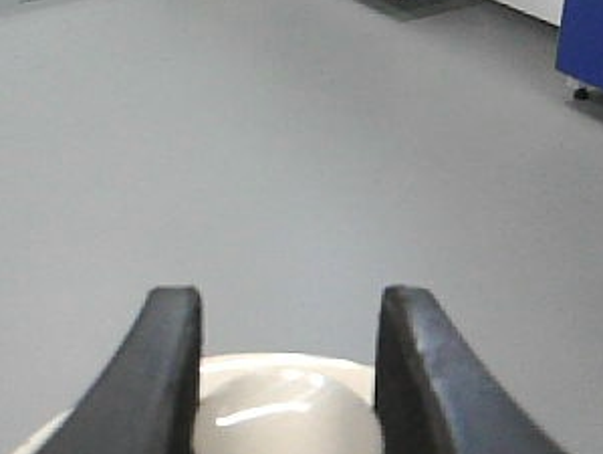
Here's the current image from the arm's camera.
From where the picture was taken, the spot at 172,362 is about 0.3 ft away.
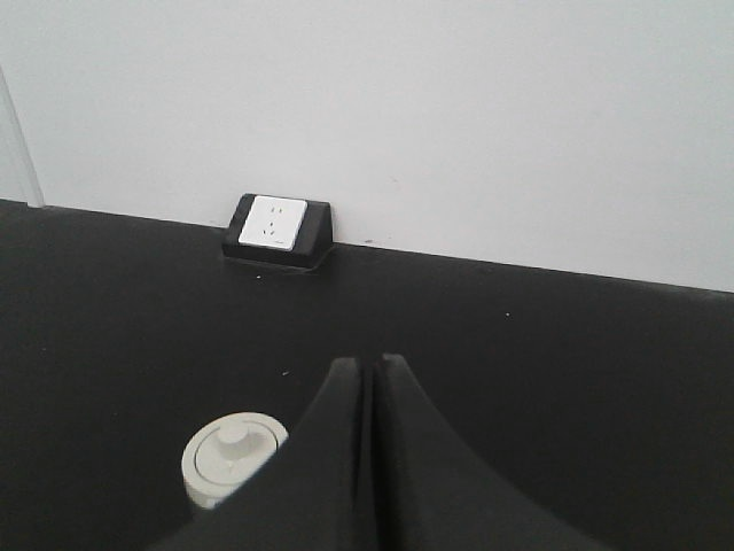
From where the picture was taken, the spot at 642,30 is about 2.0 ft away.
